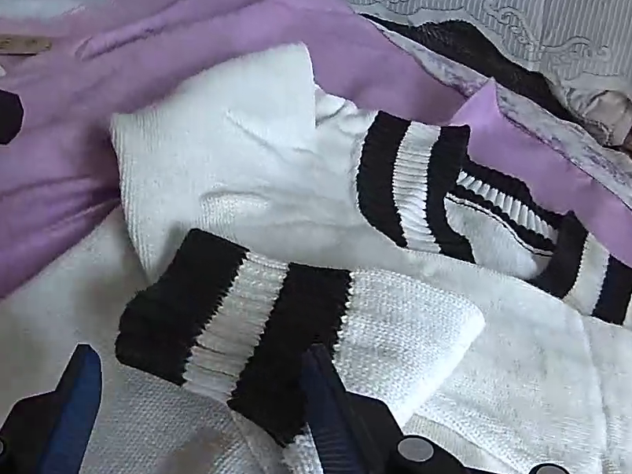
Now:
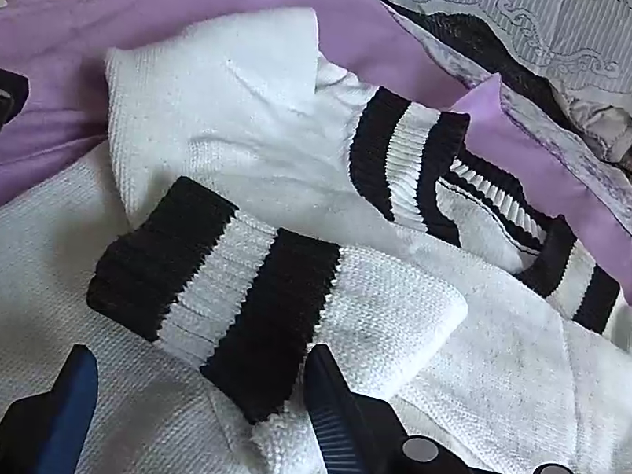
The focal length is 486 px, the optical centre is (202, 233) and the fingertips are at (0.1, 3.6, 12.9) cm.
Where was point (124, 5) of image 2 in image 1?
[121, 62]
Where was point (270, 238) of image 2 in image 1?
[282, 273]
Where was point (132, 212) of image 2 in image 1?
[150, 270]
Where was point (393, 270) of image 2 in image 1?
[404, 286]
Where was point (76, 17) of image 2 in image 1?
[76, 80]
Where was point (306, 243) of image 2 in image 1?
[317, 273]
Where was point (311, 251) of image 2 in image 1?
[323, 279]
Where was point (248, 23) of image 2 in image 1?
[242, 67]
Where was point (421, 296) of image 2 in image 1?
[433, 309]
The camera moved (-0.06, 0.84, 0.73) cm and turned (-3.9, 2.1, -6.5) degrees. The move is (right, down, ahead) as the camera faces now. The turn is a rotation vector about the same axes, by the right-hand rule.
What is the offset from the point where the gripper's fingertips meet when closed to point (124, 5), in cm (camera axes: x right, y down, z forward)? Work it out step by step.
Same point in image 1: (121, 62)
Lens distortion: too large to triangulate
Depth ≈ 29.2 cm
Right of the camera ≈ -5.2 cm
Down from the camera ≈ -15.0 cm
From the fingertips = (right, down, depth) − fingertips = (-5.2, -15.0, 29.2) − (0.1, 3.6, 12.9) = (-5.3, -18.6, 16.3) cm
Would closing now pinch that exact spot? no
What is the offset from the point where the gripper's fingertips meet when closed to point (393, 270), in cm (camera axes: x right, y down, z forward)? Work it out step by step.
Same point in image 1: (404, 286)
Lens distortion: too large to triangulate
Depth ≈ 15.7 cm
Right of the camera ≈ 6.5 cm
Down from the camera ≈ 1.3 cm
From the fingertips = (right, down, depth) − fingertips = (6.5, 1.3, 15.7) − (0.1, 3.6, 12.9) = (6.4, -2.3, 2.8) cm
Would closing now pinch that exact spot? no
